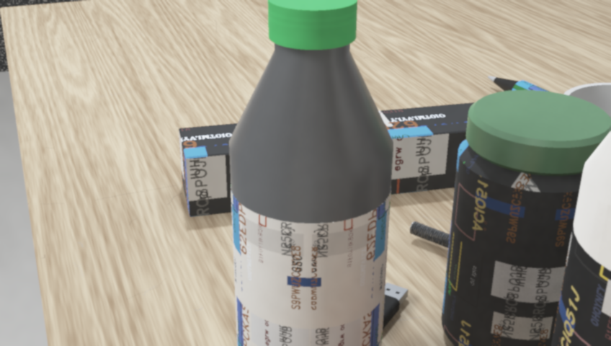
<question>Say the depth of the jar seen at (515,215).</question>
<answer>31.7 cm</answer>
<question>Say the depth of the point at (230,268).</question>
<answer>43.1 cm</answer>
<question>Say the depth of the point at (547,249).</question>
<answer>32.1 cm</answer>
